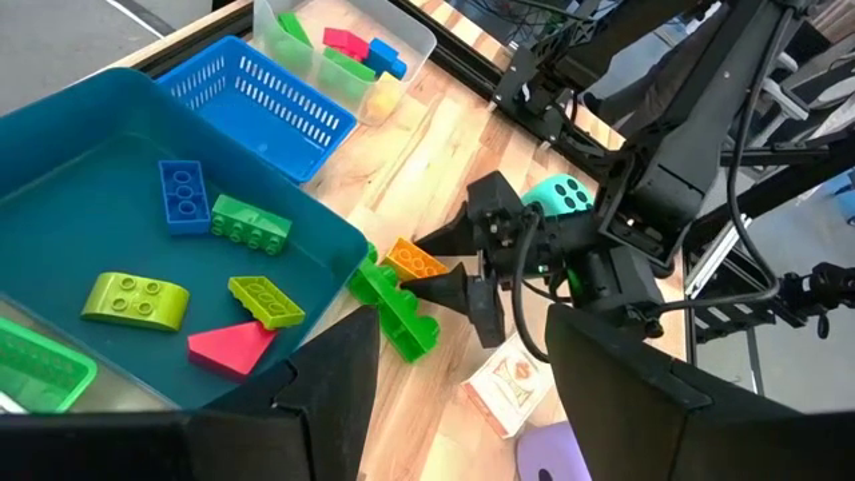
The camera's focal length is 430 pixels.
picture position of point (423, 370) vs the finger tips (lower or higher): Lower.
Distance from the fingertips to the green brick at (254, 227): 306 mm.
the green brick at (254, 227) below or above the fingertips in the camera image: Above.
